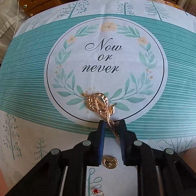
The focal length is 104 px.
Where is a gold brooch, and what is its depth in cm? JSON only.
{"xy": [110, 163], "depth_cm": 11.7}
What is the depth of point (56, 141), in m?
0.13
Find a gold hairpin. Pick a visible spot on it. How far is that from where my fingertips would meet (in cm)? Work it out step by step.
Where the fingertips would meet: pixel (109, 124), depth: about 13.1 cm
Gold hairpin: pixel (101, 105), depth: about 13.0 cm
Forward = object depth - fingertip depth = 13.0 - 13.1 = -0.1 cm
Right of the fingertips: about -1.1 cm
Down from the fingertips: about -2.5 cm
Total distance = sqrt(forward^2 + right^2 + down^2) = sqrt((-0.1)^2 + (-1.1)^2 + (-2.5)^2) = 2.7 cm
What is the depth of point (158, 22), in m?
0.16
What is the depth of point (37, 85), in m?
0.15
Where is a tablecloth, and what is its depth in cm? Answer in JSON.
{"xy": [186, 88], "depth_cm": 13.2}
